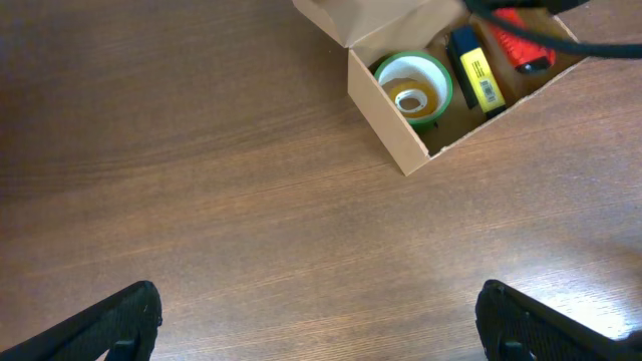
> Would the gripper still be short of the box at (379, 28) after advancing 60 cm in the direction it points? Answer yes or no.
no
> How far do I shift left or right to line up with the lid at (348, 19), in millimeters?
27 mm right
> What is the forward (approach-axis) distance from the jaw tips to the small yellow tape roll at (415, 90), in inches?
roughly 13.5 in
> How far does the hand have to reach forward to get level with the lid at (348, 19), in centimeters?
roughly 30.8 cm
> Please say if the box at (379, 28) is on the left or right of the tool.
right
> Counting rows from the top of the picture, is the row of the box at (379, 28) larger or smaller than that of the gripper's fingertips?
smaller
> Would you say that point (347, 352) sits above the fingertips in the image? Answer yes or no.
no
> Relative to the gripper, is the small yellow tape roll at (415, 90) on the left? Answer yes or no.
no
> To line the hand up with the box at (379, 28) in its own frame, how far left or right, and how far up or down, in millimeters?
59 mm right and 66 mm up
